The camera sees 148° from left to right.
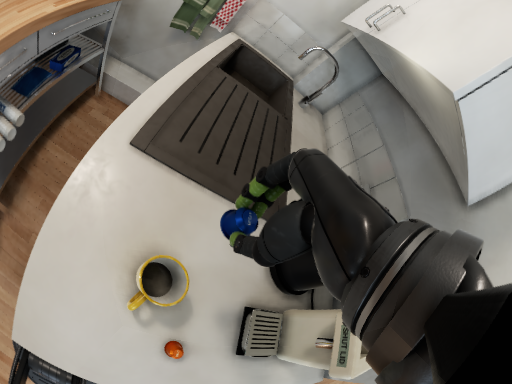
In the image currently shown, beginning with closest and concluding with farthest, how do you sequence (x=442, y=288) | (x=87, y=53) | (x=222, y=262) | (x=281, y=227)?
(x=442, y=288) < (x=281, y=227) < (x=222, y=262) < (x=87, y=53)

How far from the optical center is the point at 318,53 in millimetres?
1019

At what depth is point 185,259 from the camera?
14.29 inches

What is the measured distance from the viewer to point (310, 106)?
1.170m

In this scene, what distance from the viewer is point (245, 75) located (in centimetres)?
112.9

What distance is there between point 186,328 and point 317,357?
0.883ft

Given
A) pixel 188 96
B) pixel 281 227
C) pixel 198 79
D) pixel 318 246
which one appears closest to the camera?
pixel 318 246

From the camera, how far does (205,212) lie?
0.434 metres

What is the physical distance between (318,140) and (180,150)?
0.784 m

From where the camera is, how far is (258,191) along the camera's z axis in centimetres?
18.1

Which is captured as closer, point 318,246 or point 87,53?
point 318,246

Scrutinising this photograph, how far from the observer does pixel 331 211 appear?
83 millimetres

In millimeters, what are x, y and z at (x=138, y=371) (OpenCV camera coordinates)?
(-210, 321, 202)

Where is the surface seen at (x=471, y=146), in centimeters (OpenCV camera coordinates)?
(42.0, -8.9, 21.1)

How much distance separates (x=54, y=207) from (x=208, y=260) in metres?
0.335

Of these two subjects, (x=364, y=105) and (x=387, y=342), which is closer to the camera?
(x=387, y=342)

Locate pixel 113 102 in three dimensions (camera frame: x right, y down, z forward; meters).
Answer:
(-1.183, -0.743, 1.223)

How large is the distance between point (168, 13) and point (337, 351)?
1769mm

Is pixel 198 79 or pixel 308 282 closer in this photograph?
pixel 308 282

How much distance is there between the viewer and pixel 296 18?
85.8cm

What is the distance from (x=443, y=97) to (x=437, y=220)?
0.384m

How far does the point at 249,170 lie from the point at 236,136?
11.9 cm

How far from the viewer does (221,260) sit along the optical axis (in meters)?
0.412
